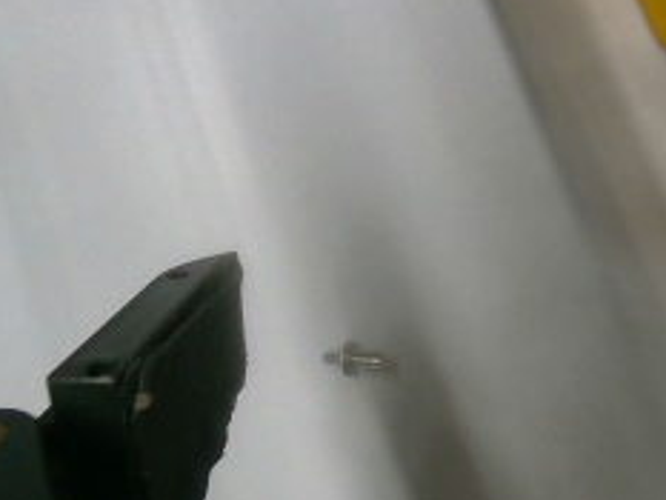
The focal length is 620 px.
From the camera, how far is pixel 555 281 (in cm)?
16.8

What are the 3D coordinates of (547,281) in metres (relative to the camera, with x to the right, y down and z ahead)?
(0.060, 0.009, 0.168)

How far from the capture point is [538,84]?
177mm

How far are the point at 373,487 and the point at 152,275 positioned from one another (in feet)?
0.269

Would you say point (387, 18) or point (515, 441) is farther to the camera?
point (387, 18)

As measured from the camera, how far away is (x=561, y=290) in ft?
0.548

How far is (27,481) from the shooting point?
61 mm

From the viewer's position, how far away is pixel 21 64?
188 mm

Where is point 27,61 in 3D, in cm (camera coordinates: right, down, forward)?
(-8.5, -5.3, 18.8)

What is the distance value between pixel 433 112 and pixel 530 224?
42 mm

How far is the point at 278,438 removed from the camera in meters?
0.166

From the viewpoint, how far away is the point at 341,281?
0.563 feet

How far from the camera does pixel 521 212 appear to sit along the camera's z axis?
17.1 cm

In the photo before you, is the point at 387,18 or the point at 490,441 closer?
the point at 490,441

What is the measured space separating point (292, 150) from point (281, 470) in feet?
0.286

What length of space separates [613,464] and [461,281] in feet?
0.211
